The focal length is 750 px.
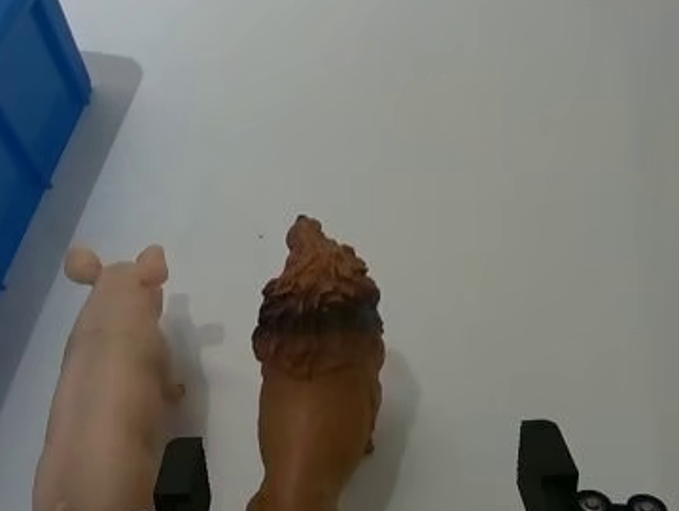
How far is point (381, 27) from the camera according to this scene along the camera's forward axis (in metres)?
0.34

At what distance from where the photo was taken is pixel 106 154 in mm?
302

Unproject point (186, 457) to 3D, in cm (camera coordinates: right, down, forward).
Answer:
(-3.3, 4.4, 16.2)

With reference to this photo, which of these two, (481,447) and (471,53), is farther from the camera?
(471,53)

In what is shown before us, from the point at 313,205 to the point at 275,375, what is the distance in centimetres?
11.1

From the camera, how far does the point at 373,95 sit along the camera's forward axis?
313 mm

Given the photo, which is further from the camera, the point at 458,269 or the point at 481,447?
the point at 458,269

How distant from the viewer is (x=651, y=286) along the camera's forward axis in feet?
0.83

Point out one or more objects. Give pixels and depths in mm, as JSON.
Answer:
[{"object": "lion", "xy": [316, 398], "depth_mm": 176}, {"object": "pig", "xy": [110, 398], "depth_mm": 185}]

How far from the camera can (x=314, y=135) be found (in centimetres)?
30.2

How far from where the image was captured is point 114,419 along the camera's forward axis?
182 mm

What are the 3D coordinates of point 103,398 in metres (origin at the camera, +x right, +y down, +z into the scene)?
(-0.059, 0.036, 0.185)

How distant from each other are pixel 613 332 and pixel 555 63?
130 millimetres

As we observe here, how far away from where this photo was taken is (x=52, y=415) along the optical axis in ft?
0.61

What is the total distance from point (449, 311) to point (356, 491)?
0.07m

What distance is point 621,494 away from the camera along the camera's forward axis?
21.4 cm

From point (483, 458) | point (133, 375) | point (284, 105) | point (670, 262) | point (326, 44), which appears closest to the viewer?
point (133, 375)

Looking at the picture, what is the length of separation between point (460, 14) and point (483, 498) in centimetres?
21.9
